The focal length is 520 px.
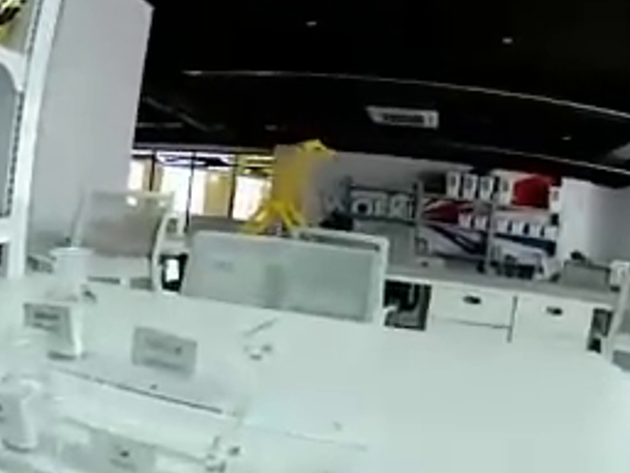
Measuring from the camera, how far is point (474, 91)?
5.066m

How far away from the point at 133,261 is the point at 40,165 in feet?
3.737

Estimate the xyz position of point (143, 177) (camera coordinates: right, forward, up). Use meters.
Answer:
(-1.901, 5.537, 0.678)

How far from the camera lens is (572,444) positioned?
0.480m

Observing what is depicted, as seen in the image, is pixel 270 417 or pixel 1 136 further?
pixel 1 136

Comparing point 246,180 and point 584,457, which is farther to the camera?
point 246,180

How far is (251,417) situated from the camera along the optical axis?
49.1 cm

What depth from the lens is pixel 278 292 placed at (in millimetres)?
1179

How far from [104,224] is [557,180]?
5371mm

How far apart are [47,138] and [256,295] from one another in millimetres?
2279

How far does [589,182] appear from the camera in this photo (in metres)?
5.824

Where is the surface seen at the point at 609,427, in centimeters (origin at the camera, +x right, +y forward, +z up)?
(37.4, 53.9, -22.7)

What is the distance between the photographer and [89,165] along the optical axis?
320.6 centimetres

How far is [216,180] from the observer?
5.430 meters

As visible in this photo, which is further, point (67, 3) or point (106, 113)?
point (106, 113)

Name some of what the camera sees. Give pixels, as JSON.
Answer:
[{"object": "clear reagent rack", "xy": [96, 417]}]

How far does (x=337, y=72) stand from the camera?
5228 millimetres

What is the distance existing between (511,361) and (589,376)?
0.499 feet
